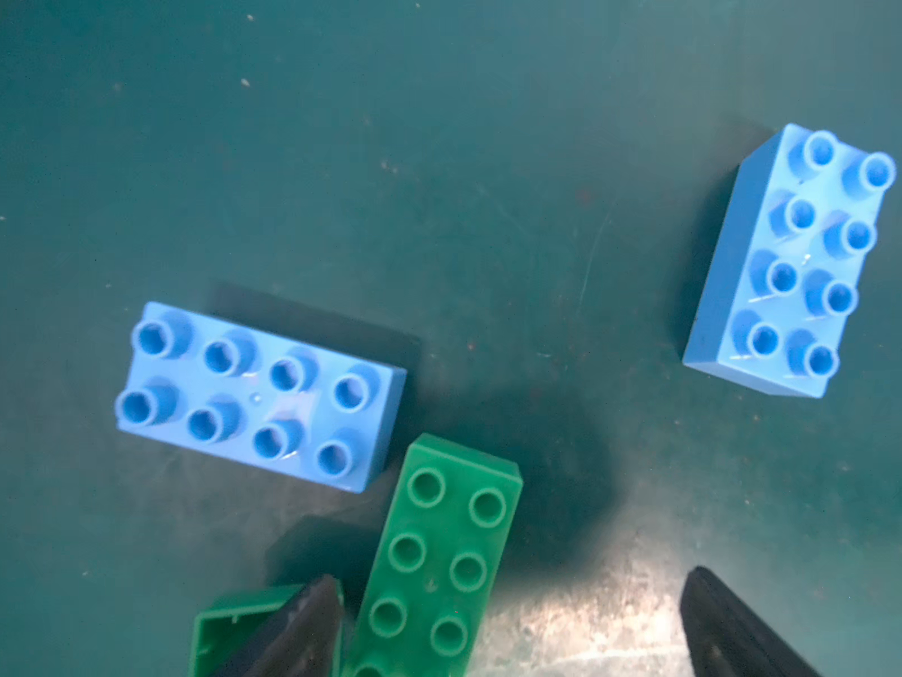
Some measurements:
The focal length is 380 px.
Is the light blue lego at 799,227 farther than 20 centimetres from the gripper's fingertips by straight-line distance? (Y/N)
N

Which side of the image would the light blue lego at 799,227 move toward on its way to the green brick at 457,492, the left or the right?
left

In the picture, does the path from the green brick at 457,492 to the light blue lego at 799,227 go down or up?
up

